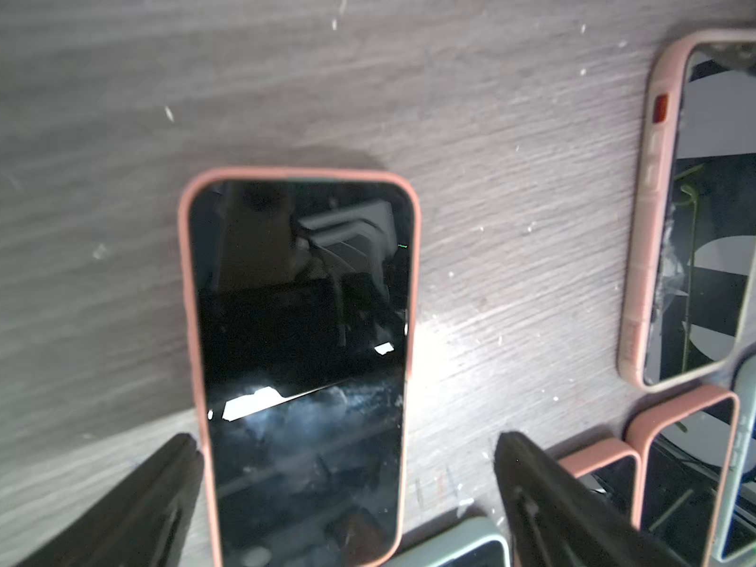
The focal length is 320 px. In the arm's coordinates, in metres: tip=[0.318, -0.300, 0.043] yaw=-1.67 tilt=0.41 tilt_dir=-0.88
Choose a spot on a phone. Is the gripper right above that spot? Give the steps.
Phone: at (302, 344)
Spot straight below the gripper: (325, 415)
Gap right in the picture ~ -0.008 m
Gap up in the picture ~ 0.026 m
Picture right, in the arm's axes = (cos(yaw), sin(yaw)) = (cos(-1.67), sin(-1.67)) = (-0.099, -0.995)
Picture up, in the arm's axes = (-sin(yaw), cos(yaw)) = (0.995, -0.099)
Move = gap right * picture right + gap up * picture up = -0.008 * (-0.099, -0.995) + 0.026 * (0.995, -0.099) = (0.027, 0.005) m
New position = tip + move = (0.318, -0.300) + (0.027, 0.005) = (0.345, -0.295) m
Distance to move = sqrt(0.027**2 + 0.005**2) = 0.027 m
Lined up (within 0.02 m)? 0.027 >= 0.02, so no
